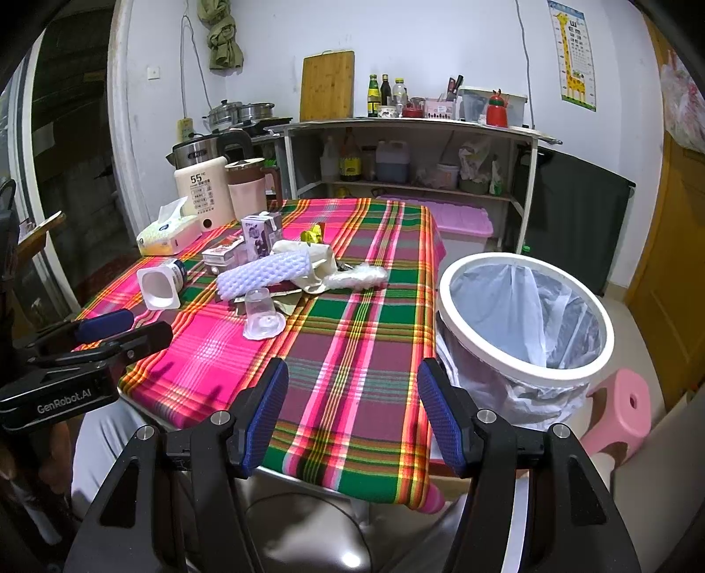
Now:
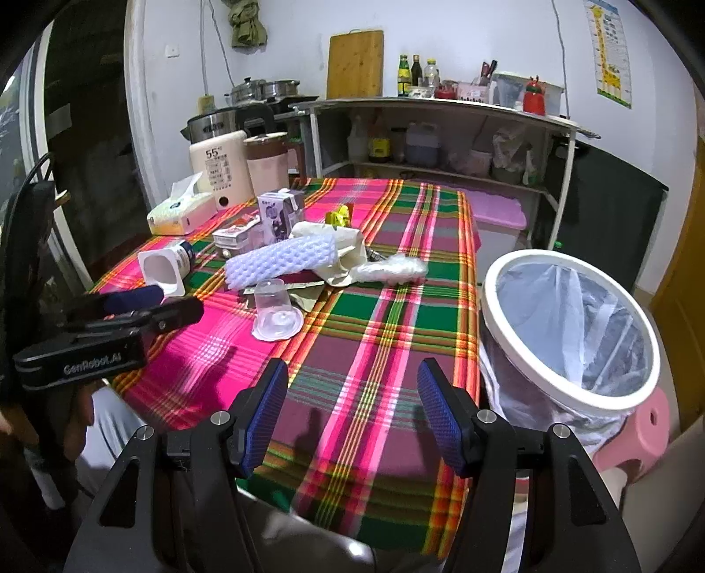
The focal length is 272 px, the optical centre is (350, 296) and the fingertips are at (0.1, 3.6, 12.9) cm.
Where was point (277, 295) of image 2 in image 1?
[264, 301]
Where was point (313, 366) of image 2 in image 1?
[295, 357]
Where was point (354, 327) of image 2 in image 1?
[327, 325]
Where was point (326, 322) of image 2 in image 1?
[304, 322]
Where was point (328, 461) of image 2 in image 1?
[311, 428]
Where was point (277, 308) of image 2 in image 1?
[263, 313]
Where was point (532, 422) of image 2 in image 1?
[492, 400]
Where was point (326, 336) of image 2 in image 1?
[305, 334]
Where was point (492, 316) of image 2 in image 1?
[446, 311]
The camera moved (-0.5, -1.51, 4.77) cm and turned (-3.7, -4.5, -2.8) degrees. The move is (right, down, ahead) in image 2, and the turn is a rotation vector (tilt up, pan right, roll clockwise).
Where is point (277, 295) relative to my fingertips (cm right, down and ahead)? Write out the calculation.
In image 1: (264, 301)
Lens distortion: small
Corrected for the turn = (264, 301) rotated by (3.7, 4.5, 2.8) degrees = (287, 280)
Disparity in y = 280 - 295 = -15 px
Pixels from centre = 280 - 296 = -16 px
Depth = (focal length · move down - pixels from centre · move ahead) / disparity = (272 · (-1.51) - (-16) · 4.77) / (-15) = (-410.72 - (-76.32)) / (-15) = -334.4 / (-15) = 22.3 cm
Right of the camera = (x - centre x) · depth / focal length = (277 - 350) · 22.3 / 272 = -6.0 cm
Down from the camera = (y - centre y) · depth / focal length = (295 - 296) · 22.3 / 272 = -0.1 cm
From the fingertips = (right, down, depth) - fingertips = (-6.0, -0.1, 22.3) - (0.1, 3.6, 12.9) = (-6.1, -3.7, 9.4) cm
Between the fingers? no
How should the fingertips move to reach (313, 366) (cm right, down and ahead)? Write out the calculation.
In image 1: (295, 357)
Lens distortion: small
Corrected for the turn = (295, 357) rotated by (3.7, 4.5, 2.8) degrees = (315, 336)
Disparity in y = 336 - 366 = -30 px
Pixels from centre = 336 - 296 = 40 px
Depth = (focal length · move down - pixels from centre · move ahead) / disparity = (272 · (-1.51) - 40 · 4.77) / (-30) = (-410.72 - 190.8) / (-30) = -601.52 / (-30) = 20.1 cm
Right of the camera = (x - centre x) · depth / focal length = (313 - 350) · 20.1 / 272 = -2.7 cm
Down from the camera = (y - centre y) · depth / focal length = (366 - 296) · 20.1 / 272 = 5.2 cm
From the fingertips = (right, down, depth) - fingertips = (-2.7, 5.2, 20.1) - (0.1, 3.6, 12.9) = (-2.8, 1.6, 7.2) cm
Between the fingers? no
